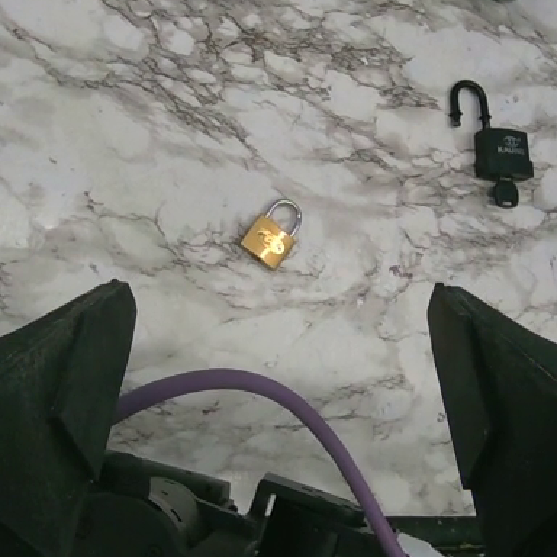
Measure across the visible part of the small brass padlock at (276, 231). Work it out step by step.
Actual size: about 3.6 cm
Edges: (259, 218), (294, 245)
Apparent size = sqrt((294 - 259)^2 + (245 - 218)^2) = 44 px
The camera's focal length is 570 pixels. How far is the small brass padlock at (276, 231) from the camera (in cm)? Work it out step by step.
Depth = focal length * actual size / apparent size = 570 * 3.6 / 44 = 46.6 cm
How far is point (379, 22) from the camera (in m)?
0.546
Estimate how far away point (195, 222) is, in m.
0.446
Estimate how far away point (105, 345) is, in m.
0.128
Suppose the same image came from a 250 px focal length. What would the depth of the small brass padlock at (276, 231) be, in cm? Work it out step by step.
Depth = focal length * actual size / apparent size = 250 * 3.6 / 44 = 20.5 cm
